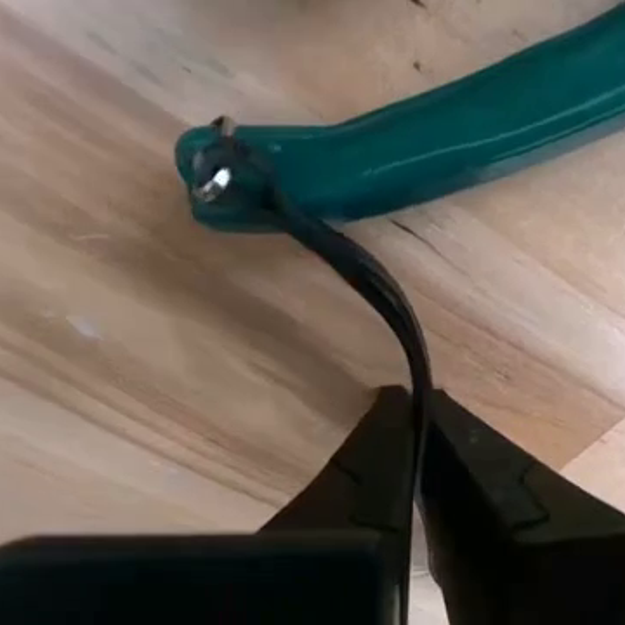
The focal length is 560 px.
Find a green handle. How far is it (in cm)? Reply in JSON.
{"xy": [448, 139], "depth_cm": 7.4}
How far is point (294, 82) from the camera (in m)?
0.072
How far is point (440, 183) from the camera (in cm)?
7.7
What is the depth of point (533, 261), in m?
0.087
